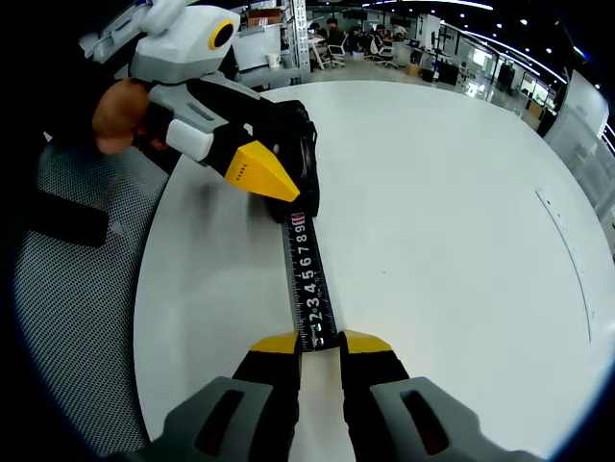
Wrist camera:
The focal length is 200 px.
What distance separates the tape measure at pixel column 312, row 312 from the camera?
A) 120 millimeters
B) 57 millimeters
A) 120 millimeters
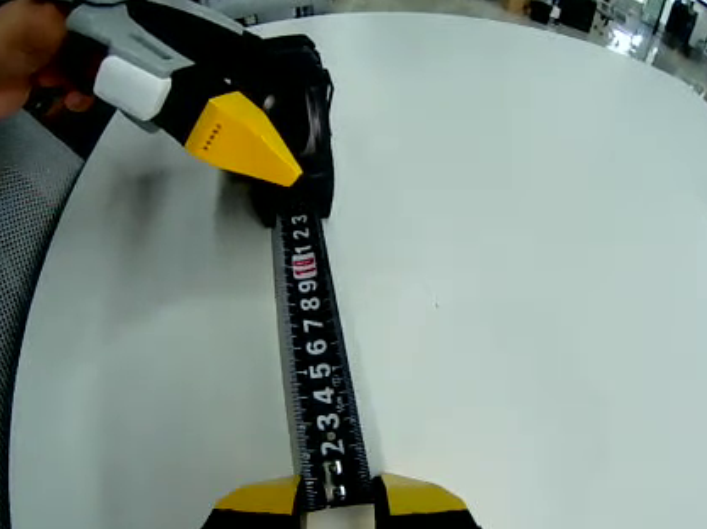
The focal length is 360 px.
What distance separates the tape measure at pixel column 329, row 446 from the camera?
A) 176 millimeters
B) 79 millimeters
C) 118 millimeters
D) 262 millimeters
C) 118 millimeters
